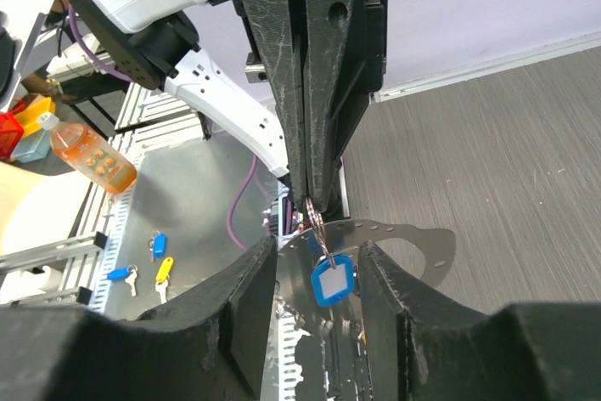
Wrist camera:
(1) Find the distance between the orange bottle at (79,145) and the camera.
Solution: 68.6 cm
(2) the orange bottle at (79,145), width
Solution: 7.7 cm
